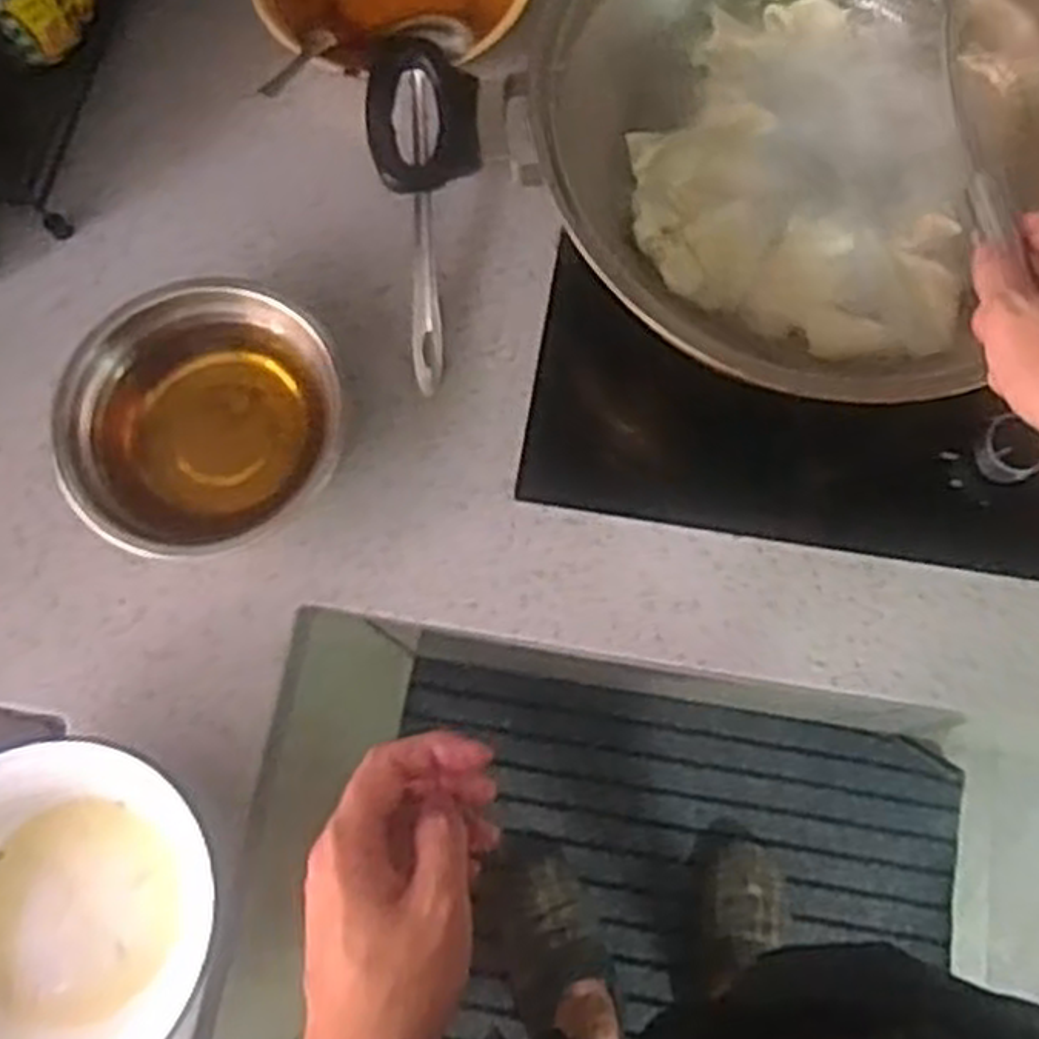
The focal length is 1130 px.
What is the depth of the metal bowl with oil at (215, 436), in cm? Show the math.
Edge pixels: (50, 418), (342, 418)
True size ≈ 17.8 cm
Size in the image = 342 - 50 = 292 px
Distance from the camera = focal length · true size / size in the image = 1130 · 17.8 / 292 = 68.9 cm
